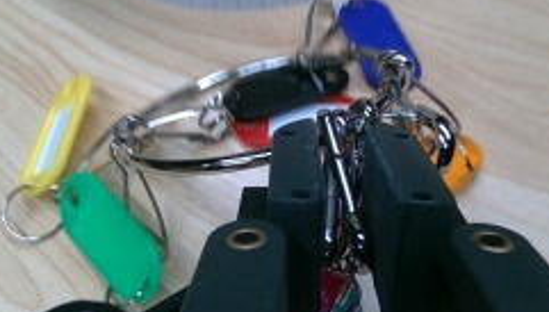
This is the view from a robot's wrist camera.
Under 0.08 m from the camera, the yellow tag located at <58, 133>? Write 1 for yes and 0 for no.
0

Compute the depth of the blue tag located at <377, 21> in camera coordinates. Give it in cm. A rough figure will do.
Maybe 20 cm.

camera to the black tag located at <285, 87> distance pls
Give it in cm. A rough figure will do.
18 cm, roughly.

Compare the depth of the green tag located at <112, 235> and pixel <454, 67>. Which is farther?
Pixel <454, 67> lies farther out.

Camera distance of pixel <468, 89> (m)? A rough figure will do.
Around 0.18 m.

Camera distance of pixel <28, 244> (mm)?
That's 157 mm.

